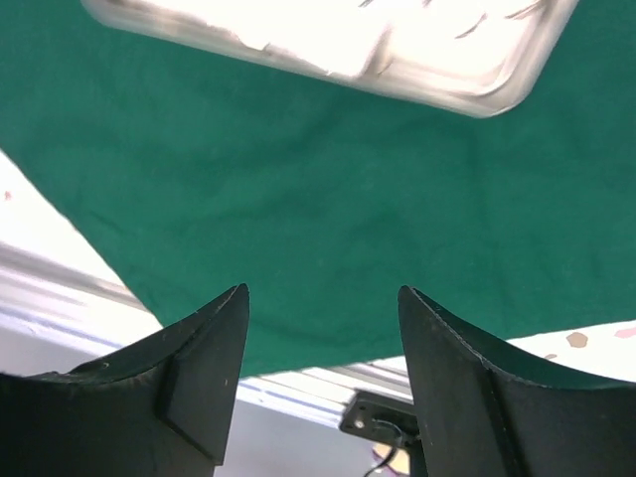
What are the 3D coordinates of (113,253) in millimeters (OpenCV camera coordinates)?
(-170, 7, 310)

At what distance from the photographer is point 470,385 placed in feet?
0.244

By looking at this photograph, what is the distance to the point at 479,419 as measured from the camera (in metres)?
0.070

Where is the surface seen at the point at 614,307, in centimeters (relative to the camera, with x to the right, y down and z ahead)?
(20.1, 4.4, 26.9)

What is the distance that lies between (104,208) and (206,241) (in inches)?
3.06

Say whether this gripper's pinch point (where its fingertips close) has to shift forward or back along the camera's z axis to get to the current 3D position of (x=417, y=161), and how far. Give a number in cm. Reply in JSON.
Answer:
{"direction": "forward", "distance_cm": 7.5}

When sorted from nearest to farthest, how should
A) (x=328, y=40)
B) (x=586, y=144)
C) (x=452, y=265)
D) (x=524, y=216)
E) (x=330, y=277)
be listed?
(x=328, y=40) < (x=586, y=144) < (x=524, y=216) < (x=452, y=265) < (x=330, y=277)

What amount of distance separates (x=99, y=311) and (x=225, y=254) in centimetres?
16.5

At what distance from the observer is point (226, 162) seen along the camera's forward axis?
24.4 cm

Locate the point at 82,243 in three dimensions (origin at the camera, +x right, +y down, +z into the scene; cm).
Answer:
(-19.7, -0.1, 31.4)

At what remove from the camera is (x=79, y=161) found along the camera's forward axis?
261 mm

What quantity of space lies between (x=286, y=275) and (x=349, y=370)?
12.1cm

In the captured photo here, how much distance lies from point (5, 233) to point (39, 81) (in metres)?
0.157

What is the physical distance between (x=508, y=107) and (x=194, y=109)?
172 millimetres

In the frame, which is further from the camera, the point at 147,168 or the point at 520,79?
the point at 147,168

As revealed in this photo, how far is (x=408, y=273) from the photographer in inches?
10.88

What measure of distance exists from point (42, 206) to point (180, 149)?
5.51 inches

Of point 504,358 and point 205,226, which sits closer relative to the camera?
point 504,358

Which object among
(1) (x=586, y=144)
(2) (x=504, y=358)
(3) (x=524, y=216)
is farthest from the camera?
(3) (x=524, y=216)

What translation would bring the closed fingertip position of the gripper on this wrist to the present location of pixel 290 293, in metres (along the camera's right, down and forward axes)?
(-0.026, 0.020, 0.157)

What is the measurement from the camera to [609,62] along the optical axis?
0.180 m

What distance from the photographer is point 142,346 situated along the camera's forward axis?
0.085 metres

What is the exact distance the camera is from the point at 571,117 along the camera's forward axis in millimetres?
197

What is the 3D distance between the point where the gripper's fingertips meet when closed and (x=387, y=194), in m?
0.111

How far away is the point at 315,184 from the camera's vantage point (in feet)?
0.799

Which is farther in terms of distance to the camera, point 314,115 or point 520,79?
point 314,115

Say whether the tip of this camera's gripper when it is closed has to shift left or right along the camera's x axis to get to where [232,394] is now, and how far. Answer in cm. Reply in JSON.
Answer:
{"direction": "left", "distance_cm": 2.8}
